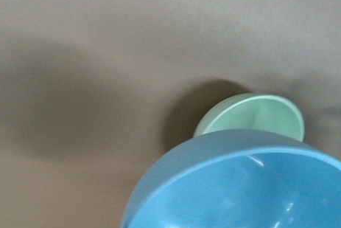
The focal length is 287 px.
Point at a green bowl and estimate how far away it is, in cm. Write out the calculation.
Location: (253, 116)
Endpoints: (205, 114), (302, 118)
Size in pixels = √((302 - 205)² + (118 - 114)²) = 97 px
Actual size ≈ 11.0 cm
Depth = focal length × actual size / size in pixels = 287 × 11.0 / 97 = 32.5 cm
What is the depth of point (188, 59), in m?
0.315
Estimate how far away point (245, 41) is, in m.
0.314
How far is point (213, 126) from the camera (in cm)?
34.4
